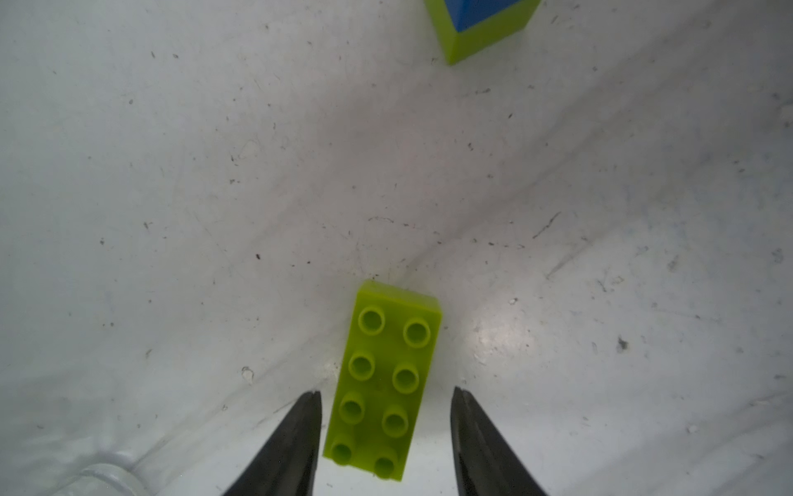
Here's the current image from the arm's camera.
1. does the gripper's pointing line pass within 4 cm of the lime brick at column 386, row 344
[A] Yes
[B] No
A
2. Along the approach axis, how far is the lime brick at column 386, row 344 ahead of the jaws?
0.4 in
